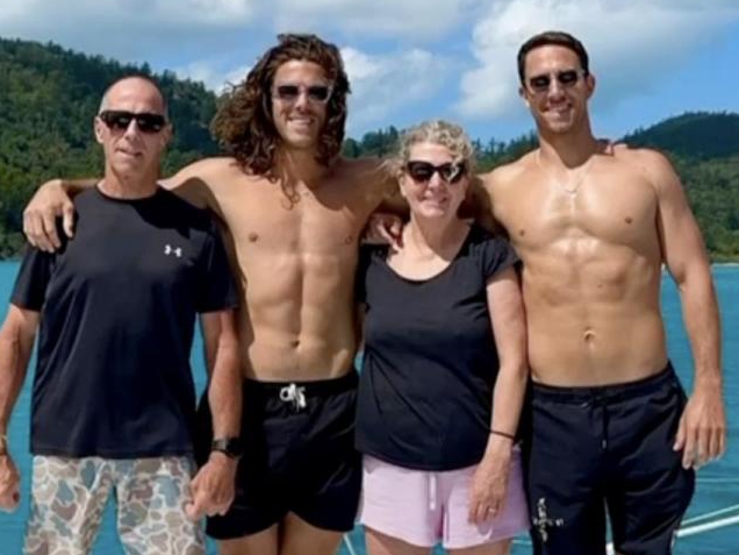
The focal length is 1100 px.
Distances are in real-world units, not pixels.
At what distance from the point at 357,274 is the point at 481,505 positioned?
2.17ft

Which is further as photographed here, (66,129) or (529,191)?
(66,129)

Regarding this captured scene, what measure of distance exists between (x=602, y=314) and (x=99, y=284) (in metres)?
1.21

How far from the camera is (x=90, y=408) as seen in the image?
255 cm

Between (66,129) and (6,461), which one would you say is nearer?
(6,461)

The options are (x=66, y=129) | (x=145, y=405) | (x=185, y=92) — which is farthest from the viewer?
(x=66, y=129)

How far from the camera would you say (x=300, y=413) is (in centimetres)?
274

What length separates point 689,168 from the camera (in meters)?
8.52

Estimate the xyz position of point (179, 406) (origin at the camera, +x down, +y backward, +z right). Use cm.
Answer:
(31, -261, -45)

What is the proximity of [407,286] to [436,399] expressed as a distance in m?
0.28

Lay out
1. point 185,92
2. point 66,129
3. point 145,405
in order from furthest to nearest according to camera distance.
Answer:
point 66,129, point 185,92, point 145,405

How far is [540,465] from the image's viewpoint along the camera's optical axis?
270cm

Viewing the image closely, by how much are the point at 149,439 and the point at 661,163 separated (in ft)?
4.69

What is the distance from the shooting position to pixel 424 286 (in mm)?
2629

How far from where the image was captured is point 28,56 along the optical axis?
22.8 m

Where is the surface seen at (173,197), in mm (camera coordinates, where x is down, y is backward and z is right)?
(-195, -2673, -475)

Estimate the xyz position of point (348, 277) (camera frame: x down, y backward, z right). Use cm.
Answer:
(0, -281, -5)

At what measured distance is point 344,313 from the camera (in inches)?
110

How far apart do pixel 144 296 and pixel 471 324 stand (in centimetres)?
76

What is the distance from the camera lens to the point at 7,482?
2.62 m

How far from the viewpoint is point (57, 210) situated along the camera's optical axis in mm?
2591

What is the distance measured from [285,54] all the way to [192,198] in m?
0.43

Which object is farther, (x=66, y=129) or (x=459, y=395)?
(x=66, y=129)
